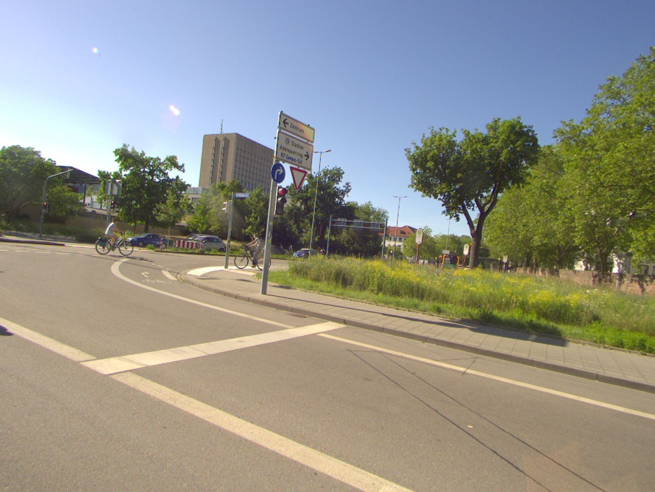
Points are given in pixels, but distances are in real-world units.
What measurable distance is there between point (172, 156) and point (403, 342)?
2096 inches

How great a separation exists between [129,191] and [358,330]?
161 ft

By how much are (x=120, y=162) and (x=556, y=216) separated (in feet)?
167

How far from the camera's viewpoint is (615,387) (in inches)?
275

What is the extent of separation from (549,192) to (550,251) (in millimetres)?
24385

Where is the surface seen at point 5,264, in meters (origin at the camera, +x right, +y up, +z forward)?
(-9.96, -0.54, 12.04)

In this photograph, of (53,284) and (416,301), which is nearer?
(53,284)

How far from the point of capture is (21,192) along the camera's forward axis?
36.3 metres

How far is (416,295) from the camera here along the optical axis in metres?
13.6

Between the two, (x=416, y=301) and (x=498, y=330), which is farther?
(x=416, y=301)

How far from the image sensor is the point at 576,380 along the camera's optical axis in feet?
23.3

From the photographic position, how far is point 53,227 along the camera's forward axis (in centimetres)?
4301

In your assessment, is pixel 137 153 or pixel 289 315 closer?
pixel 289 315

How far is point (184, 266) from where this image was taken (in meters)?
18.4

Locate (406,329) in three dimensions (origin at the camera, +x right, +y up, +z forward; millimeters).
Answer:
(1798, -1842, 9294)

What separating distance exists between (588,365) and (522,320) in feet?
9.95

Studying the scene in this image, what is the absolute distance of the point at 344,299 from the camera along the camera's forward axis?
12.9m

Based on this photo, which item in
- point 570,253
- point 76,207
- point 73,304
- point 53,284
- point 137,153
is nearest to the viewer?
point 73,304

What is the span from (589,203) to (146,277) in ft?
112

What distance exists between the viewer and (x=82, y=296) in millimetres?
8671

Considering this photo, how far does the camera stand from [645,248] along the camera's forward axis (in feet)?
96.1

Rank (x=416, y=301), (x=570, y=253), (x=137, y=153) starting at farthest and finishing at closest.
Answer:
(x=570, y=253), (x=137, y=153), (x=416, y=301)

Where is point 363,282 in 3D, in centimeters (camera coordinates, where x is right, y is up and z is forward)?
(128, -128, 1464)
